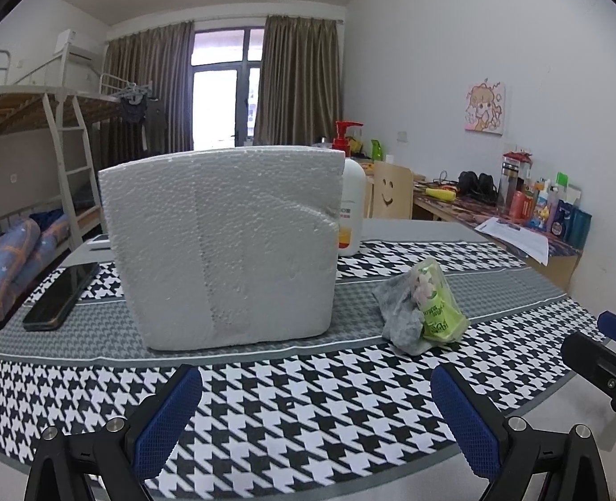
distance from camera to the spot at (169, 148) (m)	3.135
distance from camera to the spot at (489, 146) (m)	1.134
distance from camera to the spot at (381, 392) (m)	0.184
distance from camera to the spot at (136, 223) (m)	0.162
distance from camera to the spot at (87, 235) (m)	1.801
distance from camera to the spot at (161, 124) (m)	2.890
